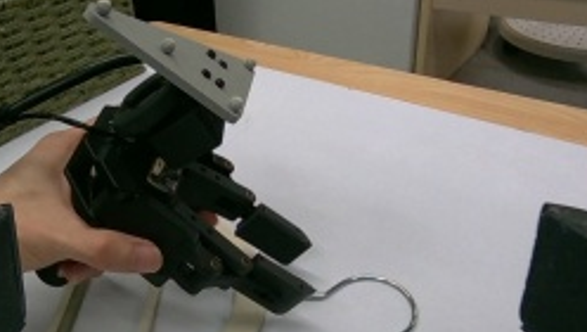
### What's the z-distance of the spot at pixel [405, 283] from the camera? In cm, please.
30.3cm.

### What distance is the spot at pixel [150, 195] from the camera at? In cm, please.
It's roughly 23.5cm from the lens.

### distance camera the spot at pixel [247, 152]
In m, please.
About 0.421m.

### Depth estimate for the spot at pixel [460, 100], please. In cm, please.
Roughly 51.5cm.

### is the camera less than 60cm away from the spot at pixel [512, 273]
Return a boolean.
true

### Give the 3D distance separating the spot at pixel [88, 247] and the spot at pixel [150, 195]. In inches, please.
Close to 1.5in.

